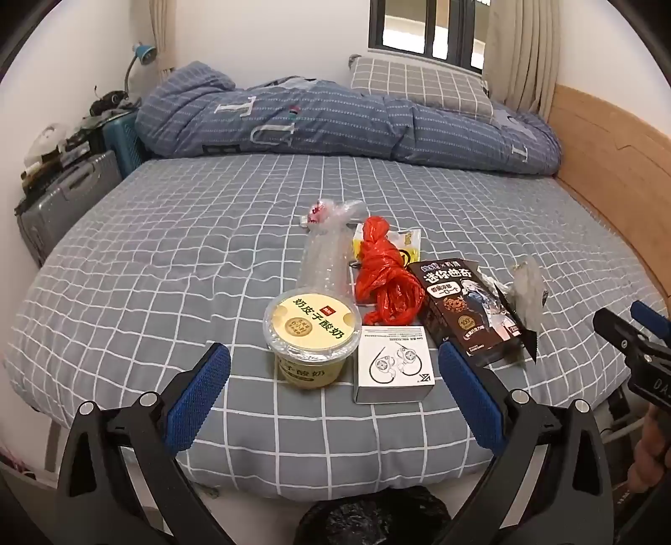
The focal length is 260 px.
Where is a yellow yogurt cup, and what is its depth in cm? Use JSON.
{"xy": [313, 332], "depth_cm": 21.2}
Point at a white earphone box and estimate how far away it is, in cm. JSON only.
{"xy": [394, 369], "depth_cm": 22.0}
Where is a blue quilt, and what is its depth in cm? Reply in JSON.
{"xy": [196, 112], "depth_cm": 73.1}
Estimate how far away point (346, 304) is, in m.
0.248
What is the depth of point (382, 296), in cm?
31.7
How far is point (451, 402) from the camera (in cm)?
22.4
